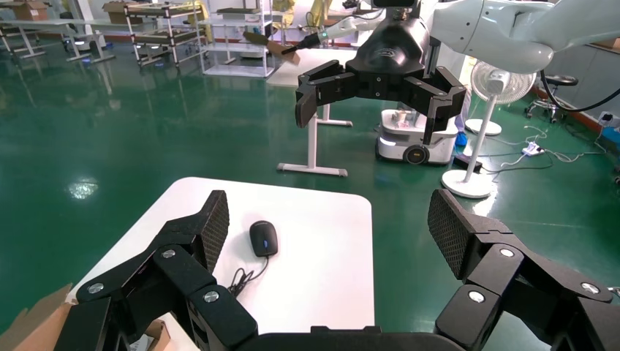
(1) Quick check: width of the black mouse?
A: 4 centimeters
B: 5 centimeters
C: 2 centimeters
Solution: B
